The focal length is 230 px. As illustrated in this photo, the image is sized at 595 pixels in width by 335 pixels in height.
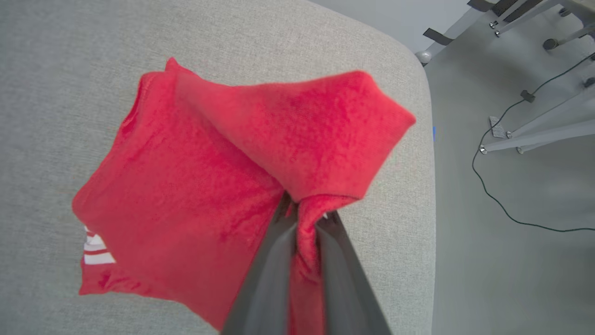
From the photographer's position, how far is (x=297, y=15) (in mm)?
306

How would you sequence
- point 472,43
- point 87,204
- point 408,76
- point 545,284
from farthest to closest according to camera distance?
point 472,43
point 545,284
point 408,76
point 87,204

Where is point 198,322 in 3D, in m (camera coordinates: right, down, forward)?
(-0.081, 0.130, 0.187)

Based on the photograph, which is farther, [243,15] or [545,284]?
[545,284]

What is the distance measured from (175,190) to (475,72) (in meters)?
1.59

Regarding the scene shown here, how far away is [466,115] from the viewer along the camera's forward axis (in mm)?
1136

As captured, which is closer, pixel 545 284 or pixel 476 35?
pixel 545 284

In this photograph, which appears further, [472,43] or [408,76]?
[472,43]

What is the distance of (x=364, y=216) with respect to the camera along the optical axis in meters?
0.26

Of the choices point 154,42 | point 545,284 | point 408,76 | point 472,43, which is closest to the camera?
point 154,42

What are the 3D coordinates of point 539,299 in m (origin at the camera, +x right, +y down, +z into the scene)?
(1.146, 0.624, 0.993)

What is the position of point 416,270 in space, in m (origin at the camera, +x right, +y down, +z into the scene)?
(0.143, 0.123, 0.266)

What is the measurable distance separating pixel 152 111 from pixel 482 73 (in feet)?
5.27

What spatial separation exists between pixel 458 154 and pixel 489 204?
0.33m

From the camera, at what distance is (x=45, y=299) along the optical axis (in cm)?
16.4

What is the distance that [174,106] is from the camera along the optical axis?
0.597ft

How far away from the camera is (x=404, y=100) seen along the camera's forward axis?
327 mm

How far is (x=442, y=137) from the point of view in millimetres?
1060

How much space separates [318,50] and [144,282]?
0.30 meters

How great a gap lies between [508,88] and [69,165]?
1.86 meters

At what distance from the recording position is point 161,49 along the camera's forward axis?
0.23 meters

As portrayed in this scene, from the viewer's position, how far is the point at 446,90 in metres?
1.11

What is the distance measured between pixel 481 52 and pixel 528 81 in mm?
418
